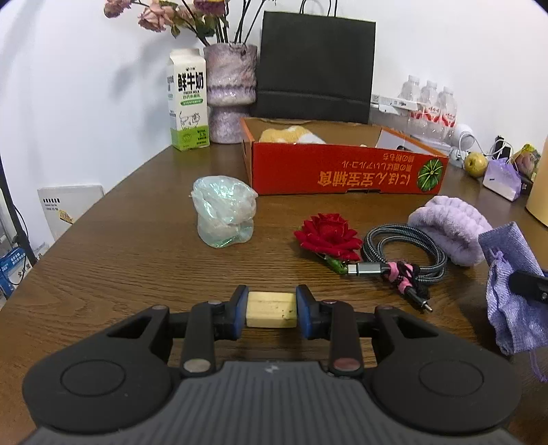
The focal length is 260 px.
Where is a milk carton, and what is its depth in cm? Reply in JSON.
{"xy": [187, 99], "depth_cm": 46.6}
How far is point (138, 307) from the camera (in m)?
0.17
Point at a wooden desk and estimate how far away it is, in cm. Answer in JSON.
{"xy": [137, 274], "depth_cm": 19.5}
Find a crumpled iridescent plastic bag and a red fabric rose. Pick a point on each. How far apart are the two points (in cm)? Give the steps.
Crumpled iridescent plastic bag: at (223, 211), depth ≈ 21.4 cm
Red fabric rose: at (327, 236), depth ≈ 20.3 cm
Gap in the image plane ≈ 8.9 cm
Depth gap = 21.4 - 20.3 = 1.1 cm
Straight-line distance = √(gap in the image plane² + depth gap²) = √(8.9² + 1.1²) = 9.0 cm
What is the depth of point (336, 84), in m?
0.48
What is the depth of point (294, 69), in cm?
47.3
